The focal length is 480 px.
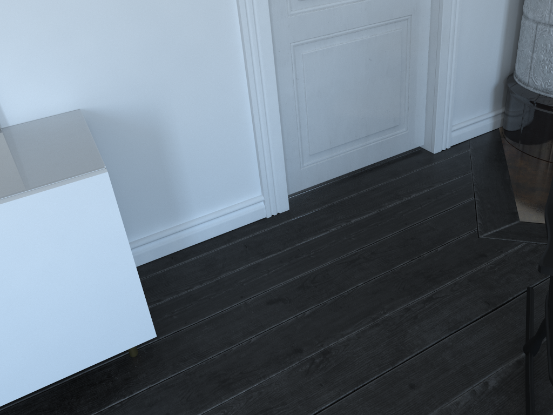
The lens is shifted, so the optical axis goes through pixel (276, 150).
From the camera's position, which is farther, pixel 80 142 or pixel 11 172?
pixel 80 142

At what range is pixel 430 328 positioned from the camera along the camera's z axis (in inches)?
62.8

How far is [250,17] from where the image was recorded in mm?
1842

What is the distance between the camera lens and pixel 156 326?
172 centimetres

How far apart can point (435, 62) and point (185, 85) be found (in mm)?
1319

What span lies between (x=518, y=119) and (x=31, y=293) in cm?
239

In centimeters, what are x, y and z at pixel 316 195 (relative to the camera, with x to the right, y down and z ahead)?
(20, 22, 239)

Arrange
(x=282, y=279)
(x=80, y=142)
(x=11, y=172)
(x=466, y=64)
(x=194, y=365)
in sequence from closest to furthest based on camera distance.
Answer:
(x=194, y=365)
(x=282, y=279)
(x=466, y=64)
(x=11, y=172)
(x=80, y=142)

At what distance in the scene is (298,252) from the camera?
6.59ft

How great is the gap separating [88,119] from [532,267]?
5.72 feet

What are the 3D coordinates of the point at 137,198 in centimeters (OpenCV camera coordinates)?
(-56, 19, 193)

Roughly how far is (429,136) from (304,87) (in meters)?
0.88

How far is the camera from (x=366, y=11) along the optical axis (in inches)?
85.9

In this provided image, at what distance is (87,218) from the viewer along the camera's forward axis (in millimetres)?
1267

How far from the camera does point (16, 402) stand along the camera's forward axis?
150 cm

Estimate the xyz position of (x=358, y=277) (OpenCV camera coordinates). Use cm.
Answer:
(32, 49, 184)

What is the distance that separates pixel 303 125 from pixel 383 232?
0.61 metres

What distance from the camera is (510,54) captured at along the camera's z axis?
2.68 m

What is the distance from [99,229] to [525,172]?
6.72ft

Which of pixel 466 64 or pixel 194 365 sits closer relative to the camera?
pixel 194 365

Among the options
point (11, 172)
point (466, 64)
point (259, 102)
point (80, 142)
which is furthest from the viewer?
point (80, 142)

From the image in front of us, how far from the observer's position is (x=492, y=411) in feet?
4.35

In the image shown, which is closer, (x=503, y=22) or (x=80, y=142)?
(x=503, y=22)
